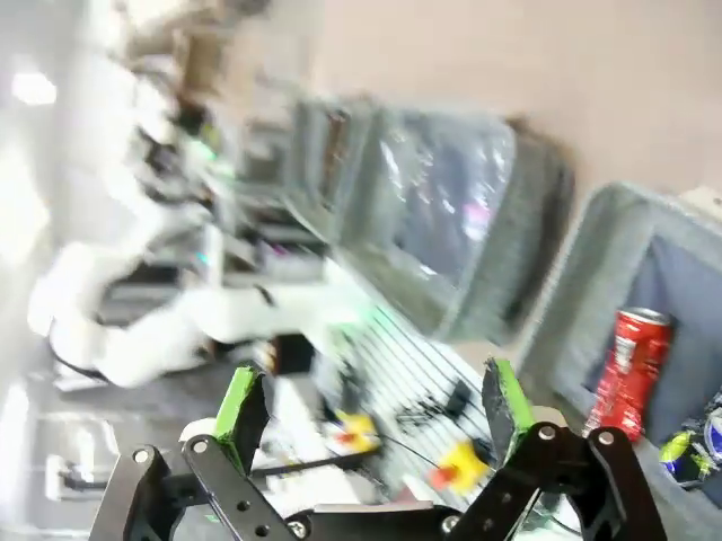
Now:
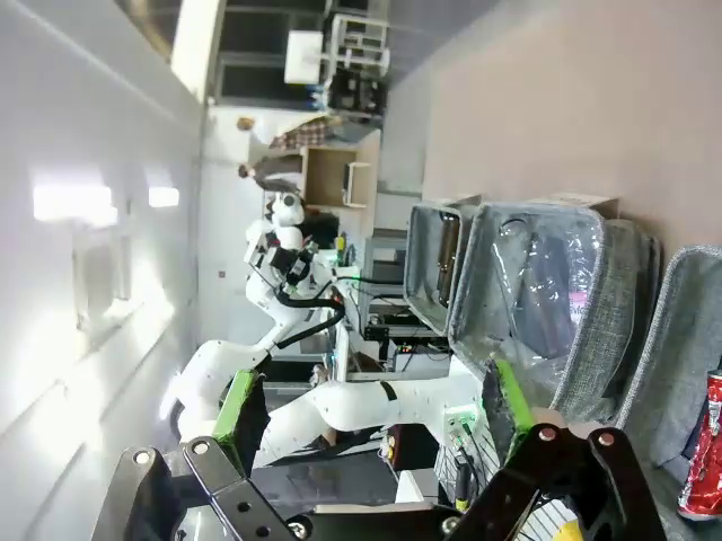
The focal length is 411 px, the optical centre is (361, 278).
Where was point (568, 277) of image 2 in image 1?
[463, 189]
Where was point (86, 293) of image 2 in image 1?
out of view
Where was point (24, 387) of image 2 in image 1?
out of view
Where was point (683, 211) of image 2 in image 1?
[601, 141]
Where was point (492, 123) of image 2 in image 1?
[395, 24]
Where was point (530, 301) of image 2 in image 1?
[421, 211]
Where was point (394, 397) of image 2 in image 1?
[273, 304]
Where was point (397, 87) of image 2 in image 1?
out of view
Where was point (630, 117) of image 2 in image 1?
[554, 39]
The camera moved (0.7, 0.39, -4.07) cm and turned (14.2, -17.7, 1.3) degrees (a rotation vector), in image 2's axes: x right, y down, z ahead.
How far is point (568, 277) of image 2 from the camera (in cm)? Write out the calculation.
Match in image 1: (463, 189)
Lens distortion: too large to triangulate
Estimated depth ≈ 49.3 cm
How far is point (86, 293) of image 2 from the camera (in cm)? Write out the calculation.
Match in image 1: out of view, so can't triangulate
Estimated depth ≈ 213.0 cm
